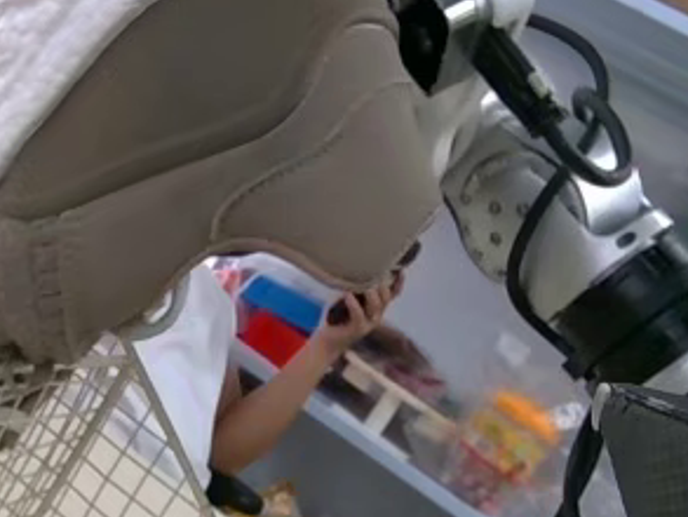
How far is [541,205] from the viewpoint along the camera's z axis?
1.251 ft

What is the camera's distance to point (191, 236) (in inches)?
9.18

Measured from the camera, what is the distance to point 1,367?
239 mm

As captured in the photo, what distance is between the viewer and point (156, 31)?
0.730 ft

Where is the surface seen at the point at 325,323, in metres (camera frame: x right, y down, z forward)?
(-0.026, 0.084, 1.218)

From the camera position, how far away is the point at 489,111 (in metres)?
0.394

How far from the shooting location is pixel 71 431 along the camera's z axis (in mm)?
311

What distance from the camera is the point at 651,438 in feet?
0.324

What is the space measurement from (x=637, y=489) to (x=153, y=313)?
16.9 centimetres

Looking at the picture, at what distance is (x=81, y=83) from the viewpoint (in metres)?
0.223

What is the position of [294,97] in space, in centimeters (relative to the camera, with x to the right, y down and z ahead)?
(-1.3, -3.9, 23.2)

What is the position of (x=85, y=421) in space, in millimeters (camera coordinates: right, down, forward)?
(-89, 56, 309)

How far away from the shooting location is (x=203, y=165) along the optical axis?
230 millimetres

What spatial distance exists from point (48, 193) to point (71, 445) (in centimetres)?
13.0

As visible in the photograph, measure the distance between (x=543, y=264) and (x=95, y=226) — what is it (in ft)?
0.723
